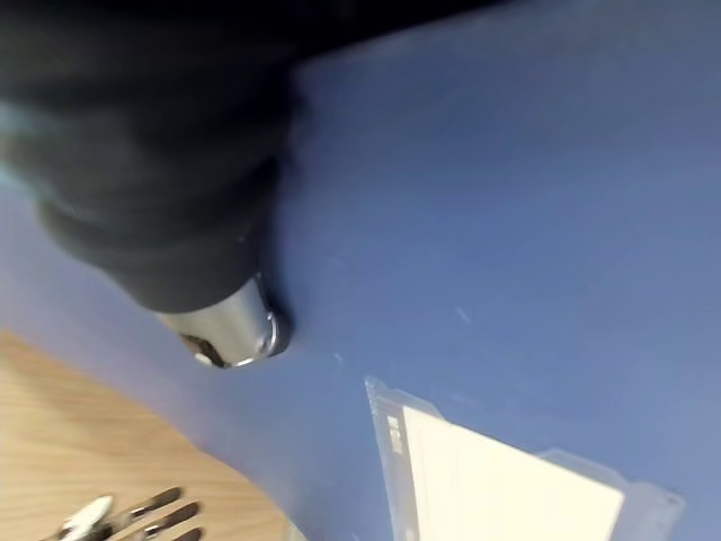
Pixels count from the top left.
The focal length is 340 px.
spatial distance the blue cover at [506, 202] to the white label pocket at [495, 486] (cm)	8.3
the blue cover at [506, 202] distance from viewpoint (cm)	5.5
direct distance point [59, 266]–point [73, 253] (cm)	9.6
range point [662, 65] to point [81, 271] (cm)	17.3
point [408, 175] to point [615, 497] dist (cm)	8.9
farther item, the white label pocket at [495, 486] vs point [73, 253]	white label pocket at [495, 486]
